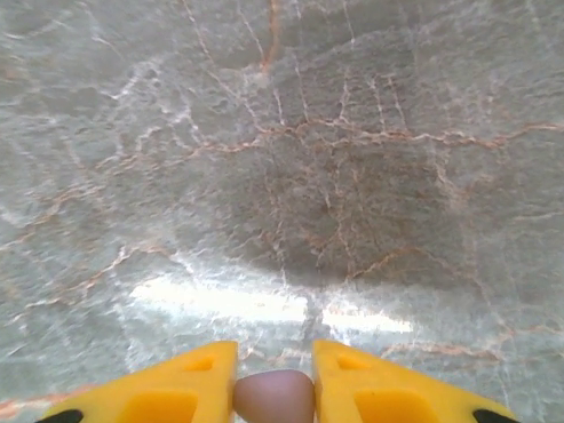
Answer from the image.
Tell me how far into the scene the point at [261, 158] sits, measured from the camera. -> 10.7 centimeters
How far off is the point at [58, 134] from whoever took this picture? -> 11.3 centimeters
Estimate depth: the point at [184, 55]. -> 10.2 centimeters
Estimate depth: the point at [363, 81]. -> 9.9 centimeters
